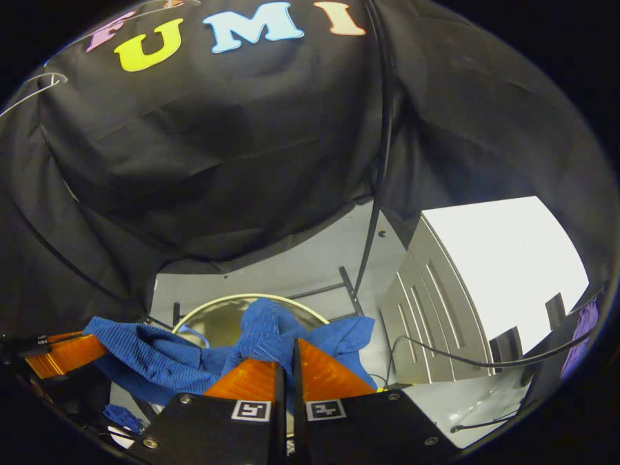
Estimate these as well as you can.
[request] How far from the spot at pixel (432, 157) is the spot at pixel (276, 343)?
A) 1013 mm
B) 471 mm
C) 2178 mm
[reply] A)
[request] Find the depth of the spot at pixel (432, 157).
A) 1515 mm
B) 447 mm
C) 2789 mm
D) 823 mm
[reply] D)
[request] How much is the distance from the spot at pixel (136, 201) to the spot at pixel (235, 114)?
A) 538 mm
B) 326 mm
C) 197 mm
D) 889 mm
[reply] A)
[request] How far does the camera sit from the spot at pixel (449, 305)?
A) 335 mm
B) 97 mm
C) 180 mm
D) 52 mm
[reply] A)
[request] Compare the depth of the spot at pixel (207, 212) and the spot at pixel (405, 299). Which is farther?
A) the spot at pixel (207, 212)
B) the spot at pixel (405, 299)
[reply] A)
[request] The spot at pixel (235, 114) vs the spot at pixel (276, 343), which is nearer the lens?
A) the spot at pixel (235, 114)
B) the spot at pixel (276, 343)
[reply] B)
